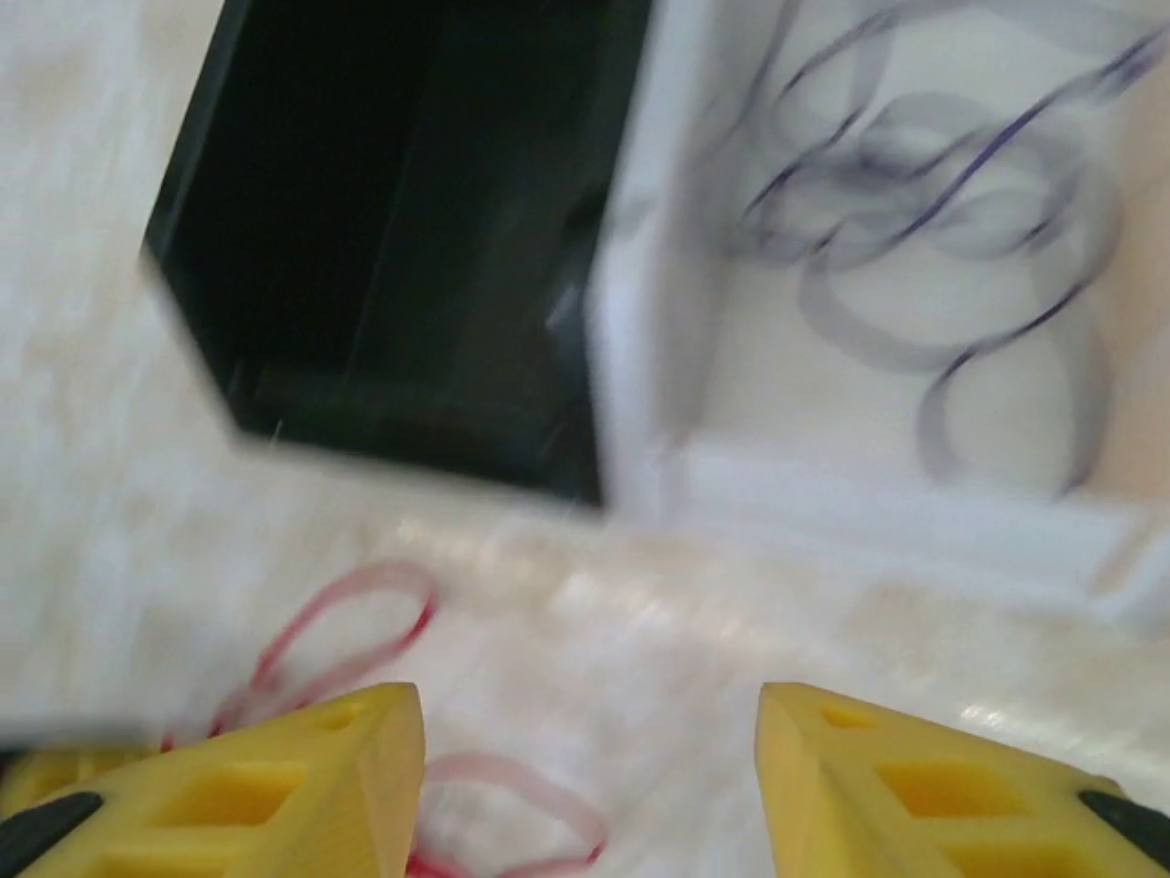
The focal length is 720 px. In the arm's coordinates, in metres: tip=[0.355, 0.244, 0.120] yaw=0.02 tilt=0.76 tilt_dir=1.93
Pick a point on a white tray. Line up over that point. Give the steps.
White tray: at (878, 503)
Spot straight below the gripper: (710, 675)
Offset right in the picture ~ 0.043 m
Offset up in the picture ~ 0.037 m
Picture right, in the arm's axes = (cos(yaw), sin(yaw)) = (cos(0.02), sin(0.02)) = (1.000, 0.020)
Picture up, in the arm's axes = (-sin(yaw), cos(yaw)) = (-0.020, 1.000)
Move = offset right * picture right + offset up * picture up = 0.043 * (1.000, 0.020) + 0.037 * (-0.020, 1.000) = (0.042, 0.038) m
Goal = tip + move = (0.355, 0.244) + (0.042, 0.038) = (0.397, 0.282) m
Length of the move = sqrt(0.042**2 + 0.038**2) = 0.057 m
Already lined up (within 0.02 m)? 0.057 >= 0.02, so no
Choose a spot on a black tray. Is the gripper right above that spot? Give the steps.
Black tray: at (403, 220)
Spot straight below the gripper: (710, 675)
Offset right in the picture ~ -0.098 m
Offset up in the picture ~ 0.151 m
Picture right, in the arm's axes = (cos(yaw), sin(yaw)) = (cos(0.02), sin(0.02)) = (1.000, 0.020)
Picture up, in the arm's axes = (-sin(yaw), cos(yaw)) = (-0.020, 1.000)
Move = offset right * picture right + offset up * picture up = -0.098 * (1.000, 0.020) + 0.151 * (-0.020, 1.000) = (-0.101, 0.149) m
Goal = tip + move = (0.355, 0.244) + (-0.101, 0.149) = (0.254, 0.393) m
Length of the move = sqrt((-0.101)**2 + 0.149**2) = 0.180 m
Lined up (within 0.02 m)? 0.180 >= 0.02, so no
